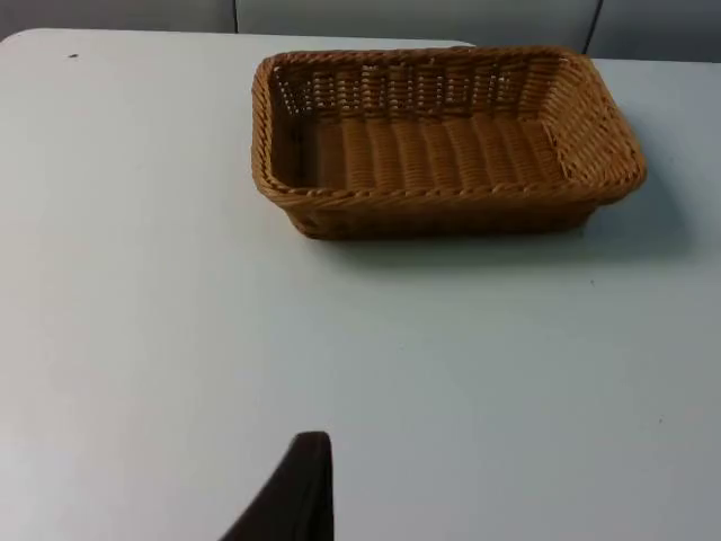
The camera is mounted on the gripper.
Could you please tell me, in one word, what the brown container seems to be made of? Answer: Wicker
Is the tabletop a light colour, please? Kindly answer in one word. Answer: Yes
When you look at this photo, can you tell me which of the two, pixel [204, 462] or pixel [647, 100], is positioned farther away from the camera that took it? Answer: pixel [647, 100]
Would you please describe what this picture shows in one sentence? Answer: An empty brown woven basket sits near the far edge of a white table, with a dark gripper tip visible at the bottom of the view.
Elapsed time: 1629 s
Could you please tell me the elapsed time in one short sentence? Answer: The elapsed time is 1629 s.
